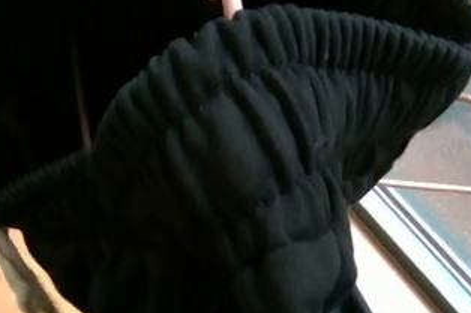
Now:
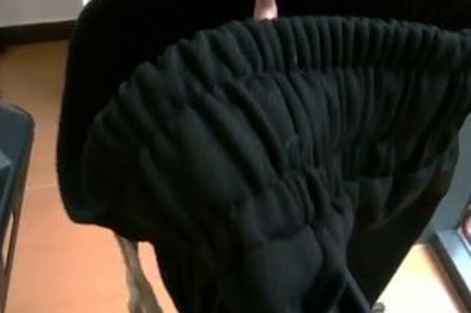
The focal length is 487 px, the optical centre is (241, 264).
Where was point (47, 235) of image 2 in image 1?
out of view
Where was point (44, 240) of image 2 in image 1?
out of view
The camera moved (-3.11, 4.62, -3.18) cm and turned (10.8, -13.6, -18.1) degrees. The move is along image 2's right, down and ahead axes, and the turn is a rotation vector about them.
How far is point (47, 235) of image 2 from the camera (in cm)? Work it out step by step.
Same point in image 1: out of view, so can't triangulate
Depth: about 152.6 cm
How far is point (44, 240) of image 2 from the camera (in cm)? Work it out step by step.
Same point in image 1: out of view, so can't triangulate
Depth: about 151.6 cm
